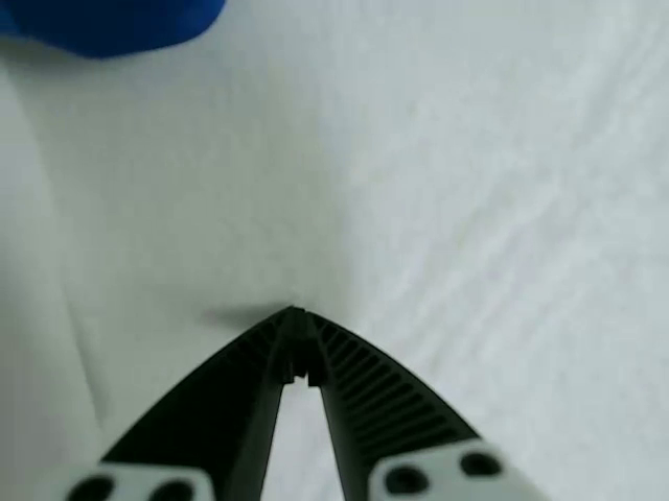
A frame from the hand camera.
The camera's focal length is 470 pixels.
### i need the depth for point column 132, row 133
Roughly 0.118 m from the viewpoint.

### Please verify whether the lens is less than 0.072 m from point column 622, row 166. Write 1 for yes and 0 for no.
0

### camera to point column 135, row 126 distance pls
I'd say 0.117 m.

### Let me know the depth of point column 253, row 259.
The depth is 0.124 m.

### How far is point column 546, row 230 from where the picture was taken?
0.124 m or so.

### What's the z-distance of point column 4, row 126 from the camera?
About 0.116 m.

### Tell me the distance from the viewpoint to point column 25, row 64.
Roughly 0.114 m.

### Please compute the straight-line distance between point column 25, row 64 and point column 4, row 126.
roughly 0.016 m

